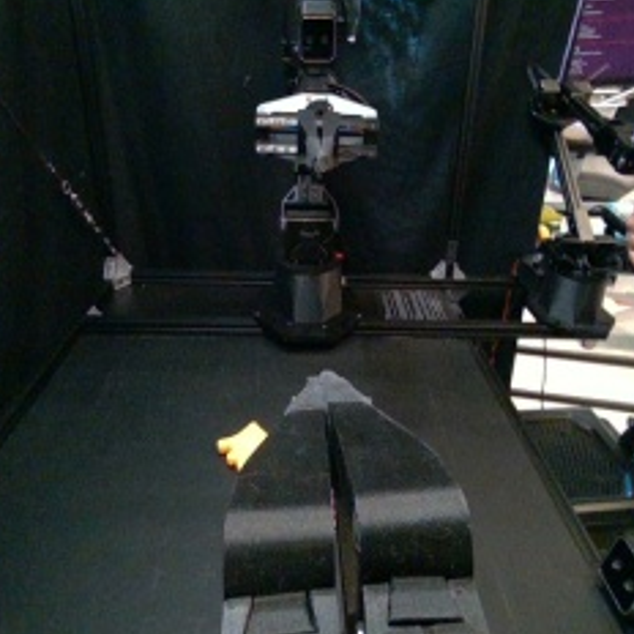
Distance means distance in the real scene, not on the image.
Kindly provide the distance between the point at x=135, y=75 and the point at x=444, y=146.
28.3 in

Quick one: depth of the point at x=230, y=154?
39.3 in

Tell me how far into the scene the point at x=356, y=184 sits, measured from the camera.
40.1 in

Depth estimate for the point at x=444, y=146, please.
39.1 in

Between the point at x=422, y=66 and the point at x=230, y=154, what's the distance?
18.1 in

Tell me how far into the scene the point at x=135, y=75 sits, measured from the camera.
37.2 in

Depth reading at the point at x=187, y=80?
37.4 in

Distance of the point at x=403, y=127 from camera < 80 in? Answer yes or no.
Yes

